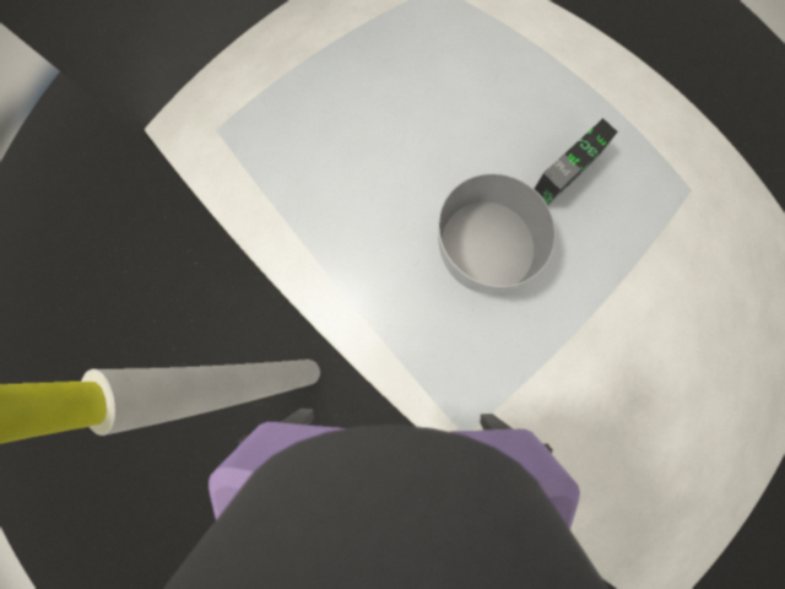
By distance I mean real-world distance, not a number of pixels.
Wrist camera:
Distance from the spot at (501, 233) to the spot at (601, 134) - 15.4 centimeters
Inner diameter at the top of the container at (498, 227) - 9.8 centimeters
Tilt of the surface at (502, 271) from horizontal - 0 degrees
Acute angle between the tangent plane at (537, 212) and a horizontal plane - 88 degrees
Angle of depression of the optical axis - 79 degrees
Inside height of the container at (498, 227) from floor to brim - 5.4 centimeters
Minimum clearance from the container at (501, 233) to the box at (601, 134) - 2.6 centimeters
